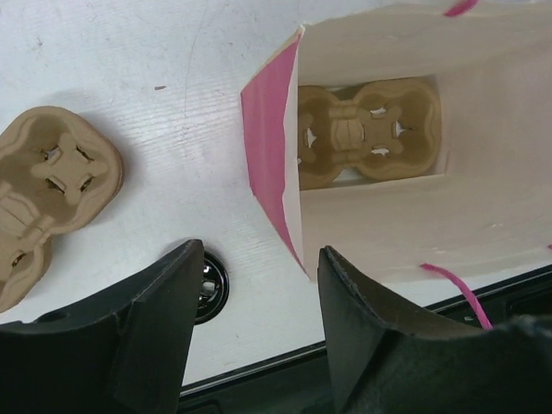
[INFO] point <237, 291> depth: 442 millimeters.
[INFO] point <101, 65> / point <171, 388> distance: 376 millimeters.
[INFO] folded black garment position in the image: Not in view.
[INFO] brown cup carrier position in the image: <366, 131>
